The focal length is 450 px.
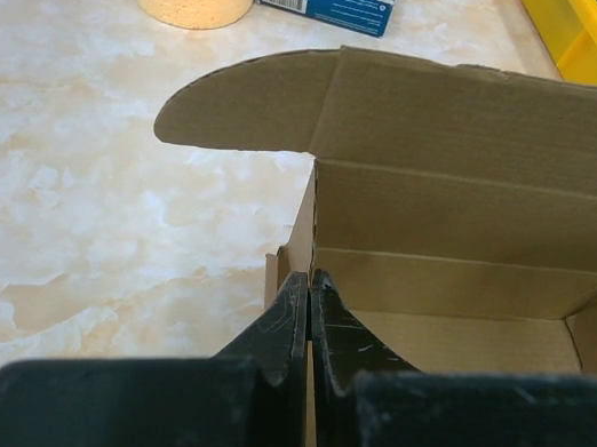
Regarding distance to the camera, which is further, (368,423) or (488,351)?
(488,351)

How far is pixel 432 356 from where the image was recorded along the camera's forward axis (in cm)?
23.6

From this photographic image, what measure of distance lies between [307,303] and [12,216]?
0.212 m

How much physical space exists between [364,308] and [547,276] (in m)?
0.092

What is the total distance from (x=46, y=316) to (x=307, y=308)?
17.2cm

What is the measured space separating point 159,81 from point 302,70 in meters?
0.251

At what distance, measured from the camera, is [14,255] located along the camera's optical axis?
237mm

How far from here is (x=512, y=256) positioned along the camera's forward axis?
0.195 meters

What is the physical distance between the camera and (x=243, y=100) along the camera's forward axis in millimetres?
105

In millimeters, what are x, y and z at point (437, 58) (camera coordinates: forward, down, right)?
(379, -141, 119)

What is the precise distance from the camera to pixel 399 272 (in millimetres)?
211

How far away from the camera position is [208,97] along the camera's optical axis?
105 millimetres

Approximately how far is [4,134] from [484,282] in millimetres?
292

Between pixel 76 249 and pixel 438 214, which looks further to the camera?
pixel 76 249

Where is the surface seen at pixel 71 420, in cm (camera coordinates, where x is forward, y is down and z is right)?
(3.2, 1.4, -1.6)

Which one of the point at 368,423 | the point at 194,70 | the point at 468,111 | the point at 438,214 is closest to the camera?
the point at 368,423

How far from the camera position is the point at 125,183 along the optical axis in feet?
0.885

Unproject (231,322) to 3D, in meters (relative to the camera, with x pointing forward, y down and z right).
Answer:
(0.234, 0.052, -0.035)

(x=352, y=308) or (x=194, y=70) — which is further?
(x=194, y=70)

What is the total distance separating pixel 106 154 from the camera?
27.9 centimetres

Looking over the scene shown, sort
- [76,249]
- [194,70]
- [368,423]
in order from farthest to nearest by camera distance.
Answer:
1. [194,70]
2. [76,249]
3. [368,423]

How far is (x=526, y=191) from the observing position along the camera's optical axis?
0.145 m

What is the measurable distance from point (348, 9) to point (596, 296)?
0.278m
